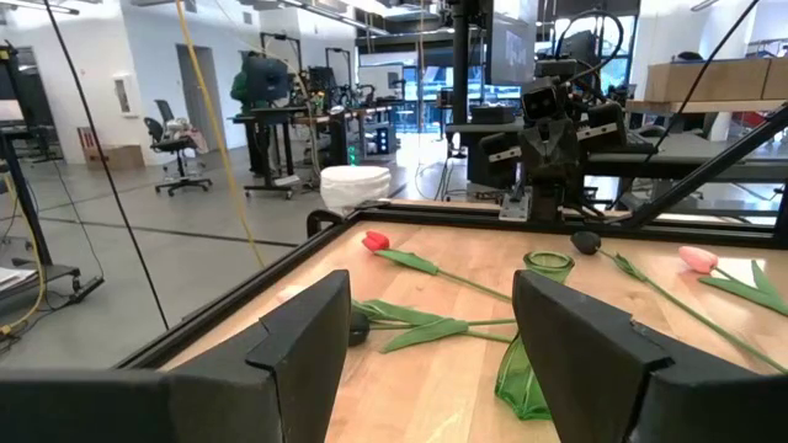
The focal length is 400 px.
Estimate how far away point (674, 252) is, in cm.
62.1
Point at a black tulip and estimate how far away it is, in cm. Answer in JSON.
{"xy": [586, 240], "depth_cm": 62.8}
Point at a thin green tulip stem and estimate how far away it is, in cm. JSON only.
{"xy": [485, 289], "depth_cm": 52.4}
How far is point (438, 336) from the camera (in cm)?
42.4
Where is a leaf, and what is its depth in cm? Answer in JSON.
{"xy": [445, 327], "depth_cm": 43.5}
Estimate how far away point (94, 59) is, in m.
5.847
